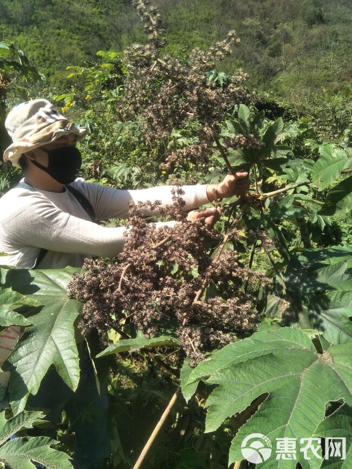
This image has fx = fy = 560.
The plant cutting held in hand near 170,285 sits 5.1ft from the camera.
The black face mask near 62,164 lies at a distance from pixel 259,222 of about 2.5ft.
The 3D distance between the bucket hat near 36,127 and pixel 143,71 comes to 1.7ft.
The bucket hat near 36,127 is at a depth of 6.5ft.
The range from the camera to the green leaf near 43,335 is 5.1ft.
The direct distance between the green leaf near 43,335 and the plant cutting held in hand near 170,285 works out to 1.2ft.
